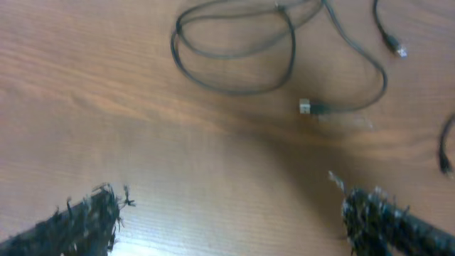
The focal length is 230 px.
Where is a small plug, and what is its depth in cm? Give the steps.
Pixel: (395, 46)
Edge pixels: (384, 35), (405, 56)
Apparent size = √((405 − 384)² + (56 − 35)²) = 30 px
Physical size ≈ 4.4 cm
Depth = focal length × physical size / apparent size = 230 × 4.4 / 30 = 33.7 cm
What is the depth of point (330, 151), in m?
0.295
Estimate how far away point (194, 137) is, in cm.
28.5
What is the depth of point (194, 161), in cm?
27.8
